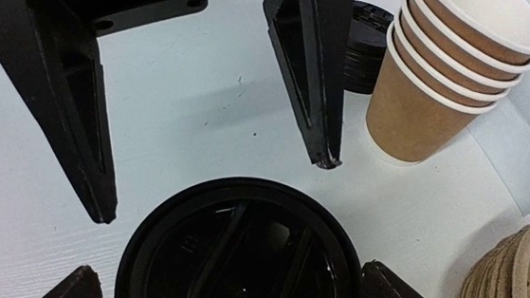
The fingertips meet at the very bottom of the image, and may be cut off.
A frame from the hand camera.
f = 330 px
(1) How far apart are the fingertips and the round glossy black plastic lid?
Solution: 0.2 inches
